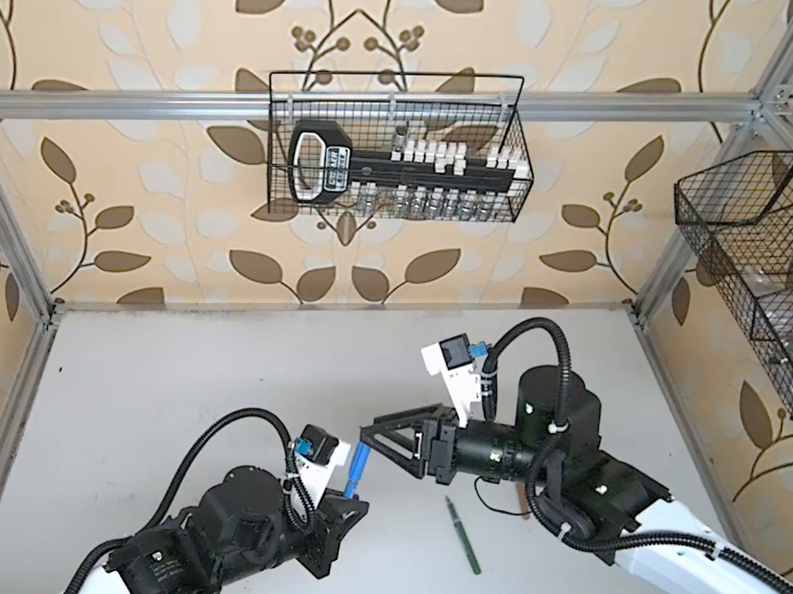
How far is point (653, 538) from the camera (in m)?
0.516
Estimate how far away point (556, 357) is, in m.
0.525
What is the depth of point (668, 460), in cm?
101.0
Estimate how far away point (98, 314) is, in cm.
122.2
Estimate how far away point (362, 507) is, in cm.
70.3
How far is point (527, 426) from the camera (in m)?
0.573
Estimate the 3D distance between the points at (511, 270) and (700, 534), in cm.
76.1
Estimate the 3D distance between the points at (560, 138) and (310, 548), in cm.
75.7
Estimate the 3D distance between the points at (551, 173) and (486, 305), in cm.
29.0
